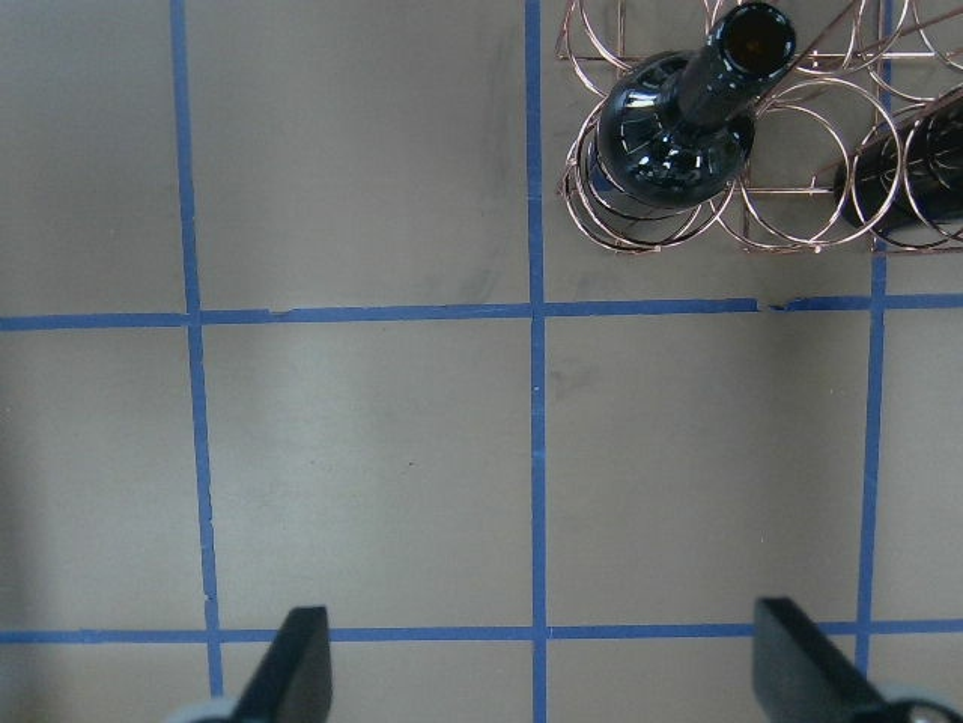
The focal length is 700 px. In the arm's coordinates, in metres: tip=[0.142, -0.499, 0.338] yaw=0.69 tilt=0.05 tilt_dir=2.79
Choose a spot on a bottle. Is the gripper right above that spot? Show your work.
Bottle: at (677, 121)
Spot straight below the gripper: (514, 418)
Error right in the picture: about 0.066 m
Error up in the picture: about 0.149 m
Picture right, in the arm's axes = (cos(yaw), sin(yaw)) = (cos(0.69), sin(0.69)) = (0.771, 0.637)
Picture up, in the arm's axes = (-sin(yaw), cos(yaw)) = (-0.637, 0.771)
Move = error right * picture right + error up * picture up = 0.066 * (0.771, 0.637) + 0.149 * (-0.637, 0.771) = (-0.044, 0.157) m
New position = tip + move = (0.142, -0.499) + (-0.044, 0.157) = (0.098, -0.342) m
Length of the move = sqrt((-0.044)^2 + 0.157^2) = 0.163 m
Lined up (within 0.02 m)? 0.163 >= 0.02, so no
